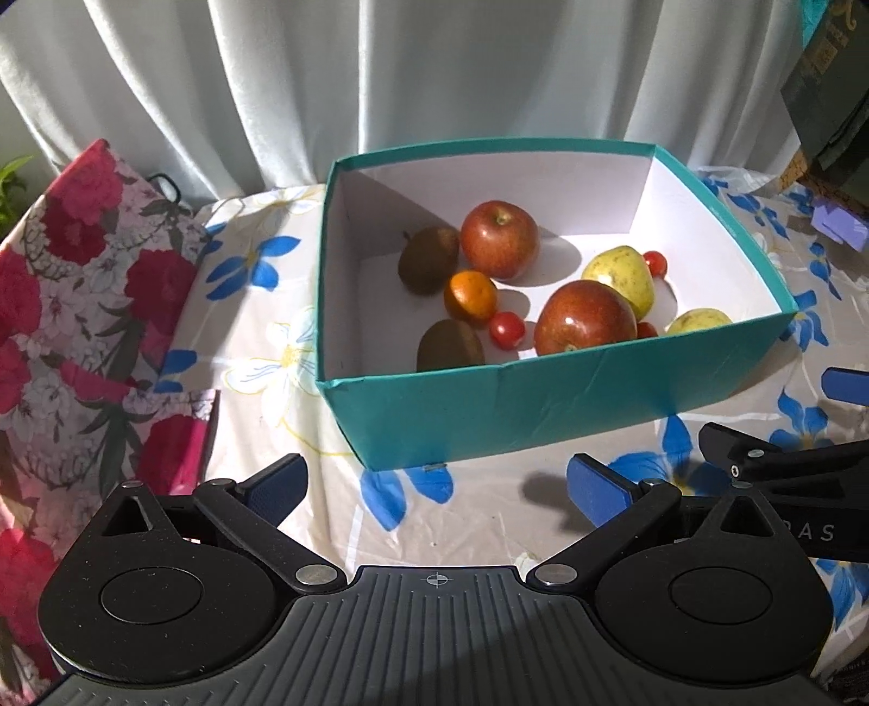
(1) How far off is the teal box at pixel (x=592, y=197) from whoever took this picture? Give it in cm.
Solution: About 33.5 centimeters
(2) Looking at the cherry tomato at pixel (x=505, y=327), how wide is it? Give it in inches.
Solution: About 1.1 inches
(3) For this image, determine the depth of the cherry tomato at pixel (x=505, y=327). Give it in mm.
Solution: About 287 millimeters
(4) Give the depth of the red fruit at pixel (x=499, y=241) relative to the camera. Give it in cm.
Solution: About 29.7 centimeters
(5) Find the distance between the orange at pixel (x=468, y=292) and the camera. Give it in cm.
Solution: About 28.6 centimeters
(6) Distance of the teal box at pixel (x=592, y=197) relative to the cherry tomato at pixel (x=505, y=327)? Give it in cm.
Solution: About 16.6 centimeters
